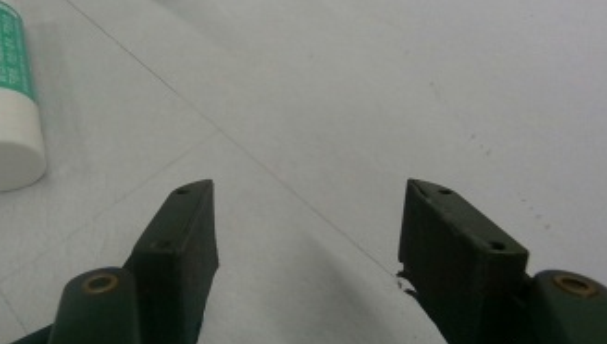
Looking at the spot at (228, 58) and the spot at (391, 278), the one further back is the spot at (228, 58).
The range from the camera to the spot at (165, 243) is 0.070 metres.
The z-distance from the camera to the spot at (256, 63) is 0.185 metres.
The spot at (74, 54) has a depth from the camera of 0.177 metres.
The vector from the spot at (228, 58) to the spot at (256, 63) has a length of 0.013 metres.
